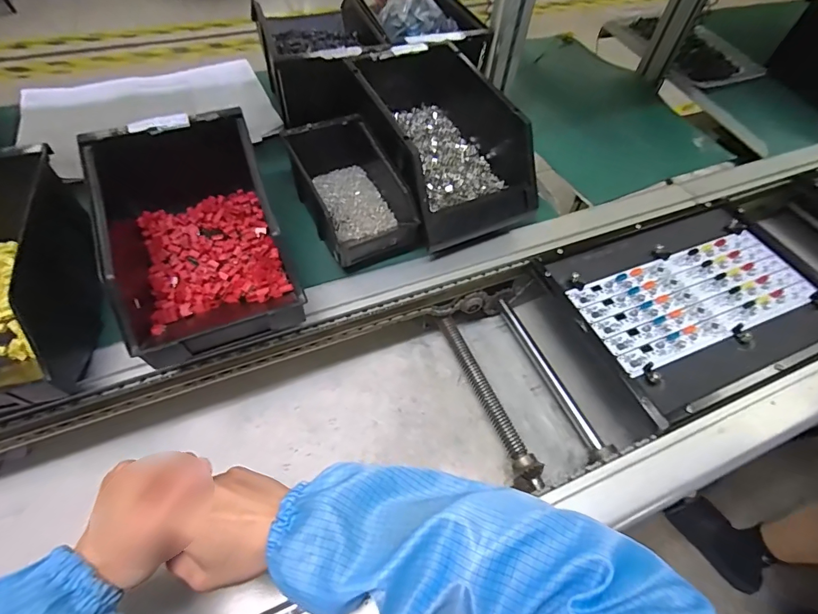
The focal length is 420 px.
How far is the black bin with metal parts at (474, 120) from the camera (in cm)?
53.8
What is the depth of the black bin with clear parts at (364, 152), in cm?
50.7
